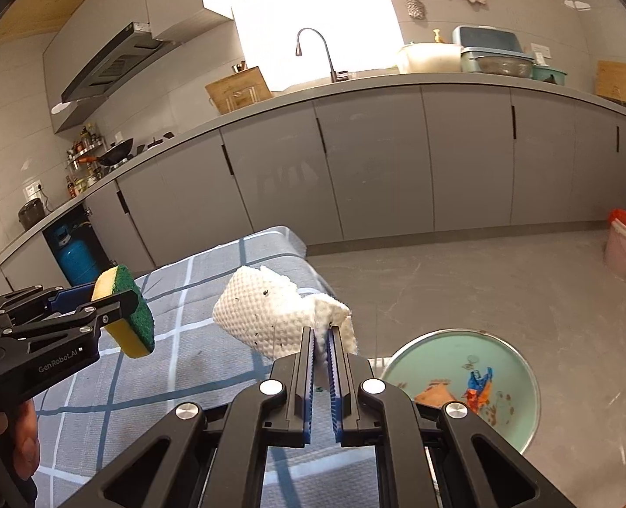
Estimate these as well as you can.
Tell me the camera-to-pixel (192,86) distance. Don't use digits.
Five feet.

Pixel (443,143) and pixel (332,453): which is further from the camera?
Pixel (443,143).

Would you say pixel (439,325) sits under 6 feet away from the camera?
Yes.

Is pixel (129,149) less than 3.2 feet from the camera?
No.

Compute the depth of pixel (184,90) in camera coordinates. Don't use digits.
Five feet.

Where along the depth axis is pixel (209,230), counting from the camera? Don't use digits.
Four feet.

